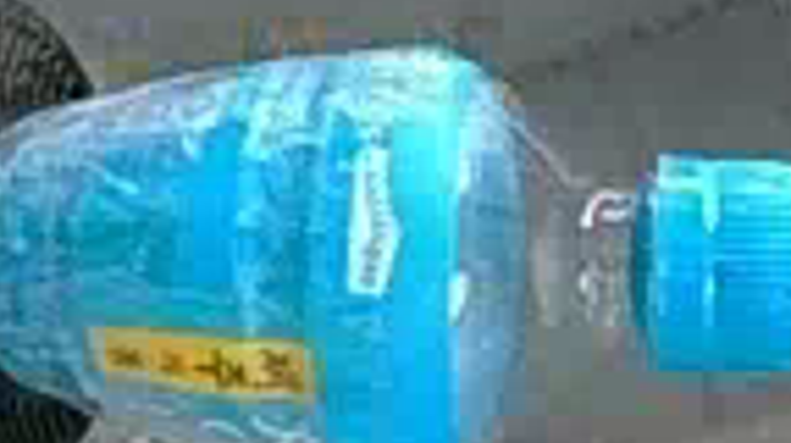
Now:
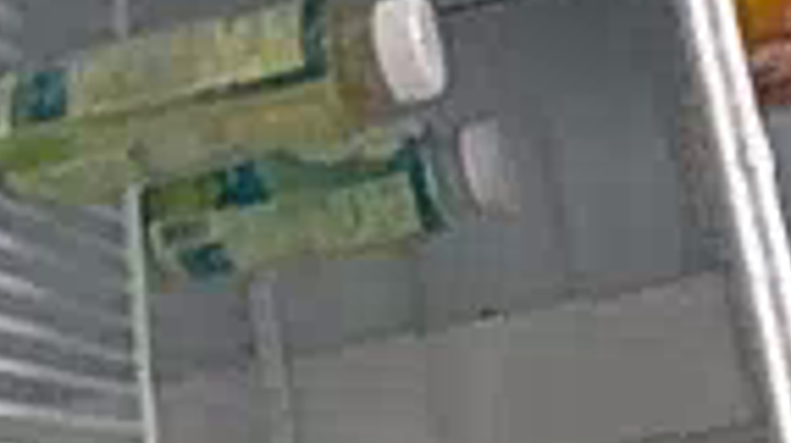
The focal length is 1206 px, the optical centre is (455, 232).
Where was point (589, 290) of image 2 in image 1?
[738, 408]
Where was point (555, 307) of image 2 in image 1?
[698, 436]
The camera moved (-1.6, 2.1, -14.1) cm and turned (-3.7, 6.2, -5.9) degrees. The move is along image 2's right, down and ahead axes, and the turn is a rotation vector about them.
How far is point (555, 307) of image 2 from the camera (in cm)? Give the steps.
Same point in image 1: (698, 436)
Lens distortion: small
With the camera's turn undone = (698, 436) rotated by (3.7, -6.2, 5.9) degrees = (546, 371)
Disparity in y = 371 - 307 = 64 px
Pixels from centre = 371 - 232 = 139 px
Depth = (focal length * move down - pixels from centre * move ahead) / disparity = (1206 * 2.1 - 139 * (-14.1)) / 64 = (2532.6 - (-1959.9)) / 64 = 4492.5 / 64 = 70.2 cm
